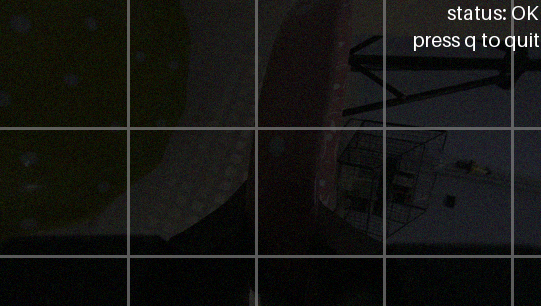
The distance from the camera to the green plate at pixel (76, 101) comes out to 0.155 m.
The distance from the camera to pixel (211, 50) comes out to 0.263 m.
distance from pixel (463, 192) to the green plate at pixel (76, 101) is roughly 1.116 m
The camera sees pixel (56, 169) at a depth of 0.153 m.
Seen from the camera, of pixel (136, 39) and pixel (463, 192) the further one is pixel (463, 192).
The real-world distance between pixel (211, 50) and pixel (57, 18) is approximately 0.139 m.
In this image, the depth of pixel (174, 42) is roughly 0.197 m.
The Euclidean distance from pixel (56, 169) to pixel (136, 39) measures 0.093 m.
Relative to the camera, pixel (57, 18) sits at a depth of 0.137 m.
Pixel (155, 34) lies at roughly 0.188 m from the camera.
